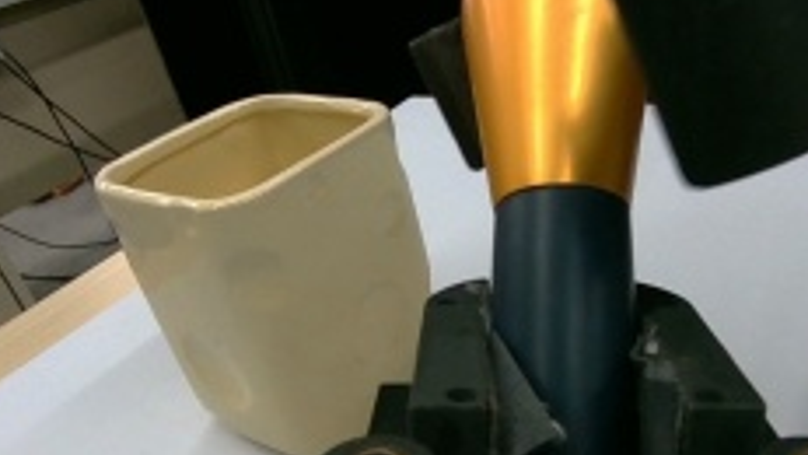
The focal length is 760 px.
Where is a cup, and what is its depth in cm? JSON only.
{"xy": [260, 211], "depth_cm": 22.1}
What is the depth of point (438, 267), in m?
0.386
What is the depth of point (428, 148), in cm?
52.4
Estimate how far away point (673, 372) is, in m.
0.079
